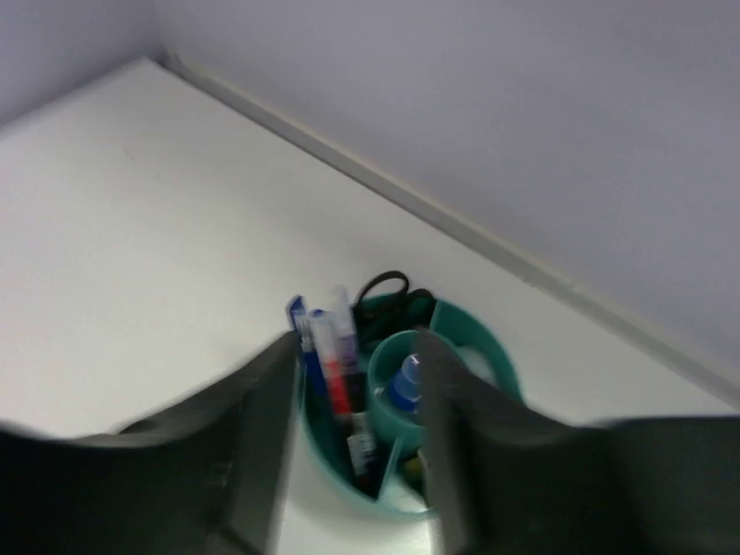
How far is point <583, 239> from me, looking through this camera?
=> 17.8 inches
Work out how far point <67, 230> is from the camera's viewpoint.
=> 17.5 inches
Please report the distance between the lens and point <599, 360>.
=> 16.8 inches
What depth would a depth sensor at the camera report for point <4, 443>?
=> 1.4 inches
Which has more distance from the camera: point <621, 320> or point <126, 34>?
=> point <126, 34>
